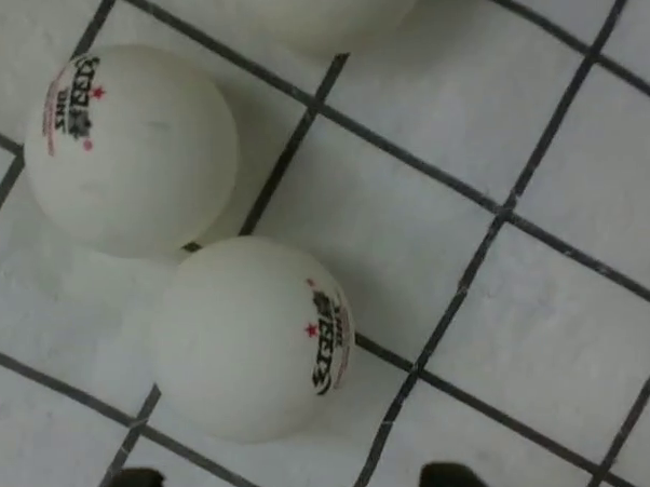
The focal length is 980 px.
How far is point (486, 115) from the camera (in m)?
0.214
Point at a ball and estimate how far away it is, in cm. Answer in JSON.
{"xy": [133, 147], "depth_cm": 16.7}
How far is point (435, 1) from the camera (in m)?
0.212
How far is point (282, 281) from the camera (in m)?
0.176
